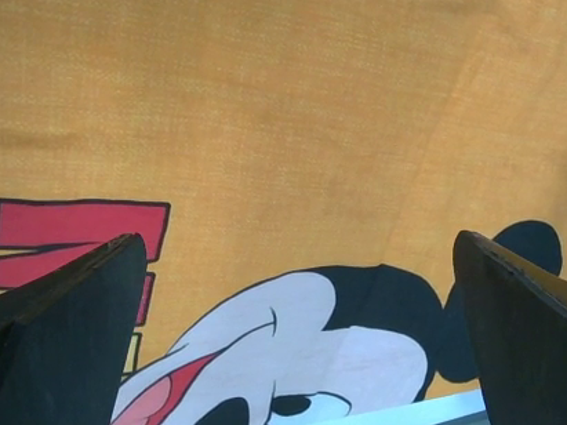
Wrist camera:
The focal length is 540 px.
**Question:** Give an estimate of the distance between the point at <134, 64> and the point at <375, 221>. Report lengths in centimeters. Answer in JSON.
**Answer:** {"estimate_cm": 17.1}

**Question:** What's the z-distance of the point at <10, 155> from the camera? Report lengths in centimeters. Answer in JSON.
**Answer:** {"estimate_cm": 21.4}

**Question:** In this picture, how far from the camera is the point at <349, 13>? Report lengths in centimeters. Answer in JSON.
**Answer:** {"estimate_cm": 24.5}

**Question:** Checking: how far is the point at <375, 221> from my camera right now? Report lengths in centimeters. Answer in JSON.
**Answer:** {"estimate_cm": 32.4}

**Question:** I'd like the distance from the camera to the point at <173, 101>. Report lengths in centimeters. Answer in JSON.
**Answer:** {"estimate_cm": 23.3}

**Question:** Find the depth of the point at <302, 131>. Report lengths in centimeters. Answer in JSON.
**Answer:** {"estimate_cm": 26.8}

